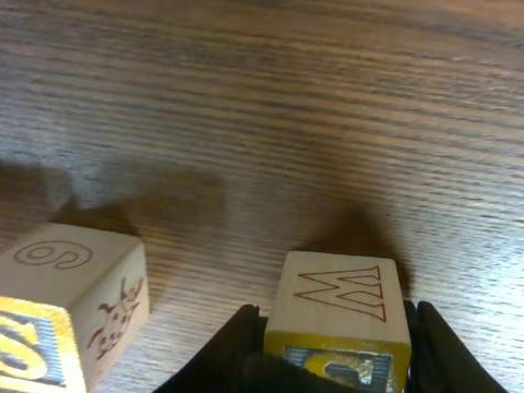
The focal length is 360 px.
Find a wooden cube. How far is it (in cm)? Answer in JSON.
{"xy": [336, 329], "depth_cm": 7.2}
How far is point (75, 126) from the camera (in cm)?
9.1
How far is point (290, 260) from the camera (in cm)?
9.4
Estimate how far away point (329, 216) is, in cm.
9.4
